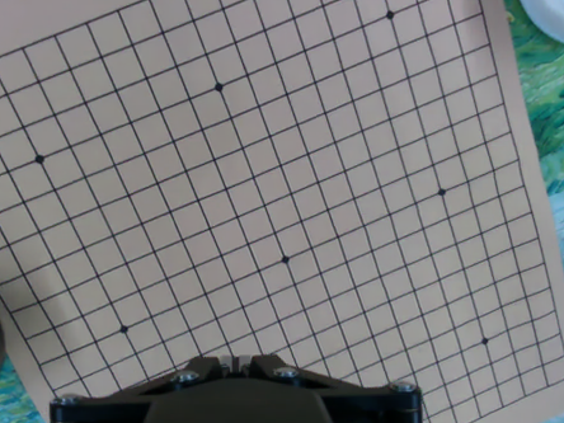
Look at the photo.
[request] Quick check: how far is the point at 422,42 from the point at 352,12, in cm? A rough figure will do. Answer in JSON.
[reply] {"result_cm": 6}
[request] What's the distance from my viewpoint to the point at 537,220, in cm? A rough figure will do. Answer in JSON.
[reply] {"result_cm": 50}
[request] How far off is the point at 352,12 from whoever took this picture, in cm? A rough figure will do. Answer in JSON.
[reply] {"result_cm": 42}
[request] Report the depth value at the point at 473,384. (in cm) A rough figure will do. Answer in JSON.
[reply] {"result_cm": 52}
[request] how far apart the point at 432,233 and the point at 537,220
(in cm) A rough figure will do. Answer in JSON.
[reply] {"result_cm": 9}
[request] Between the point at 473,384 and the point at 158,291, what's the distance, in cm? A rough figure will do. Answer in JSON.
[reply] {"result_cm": 29}
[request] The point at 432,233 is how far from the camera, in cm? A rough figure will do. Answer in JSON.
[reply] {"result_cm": 48}
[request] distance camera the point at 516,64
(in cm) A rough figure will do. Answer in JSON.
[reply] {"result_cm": 46}
